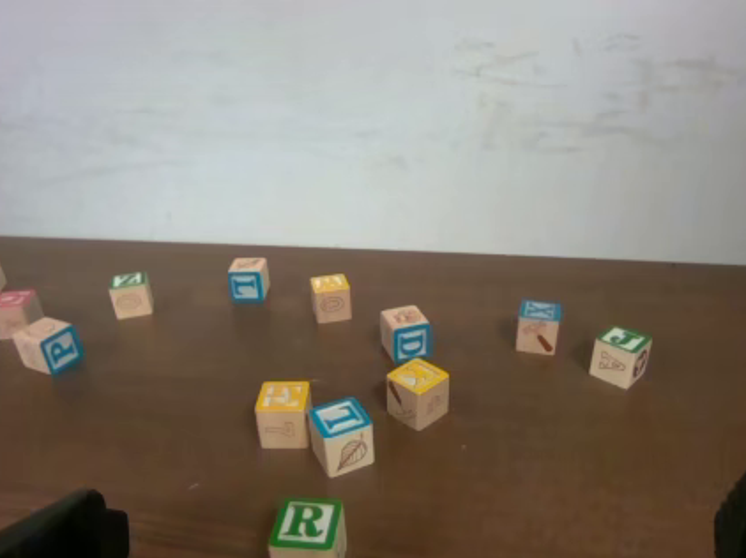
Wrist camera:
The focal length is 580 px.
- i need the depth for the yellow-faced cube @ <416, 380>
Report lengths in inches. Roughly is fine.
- 15 in
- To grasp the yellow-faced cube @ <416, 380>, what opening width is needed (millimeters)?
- 39 mm
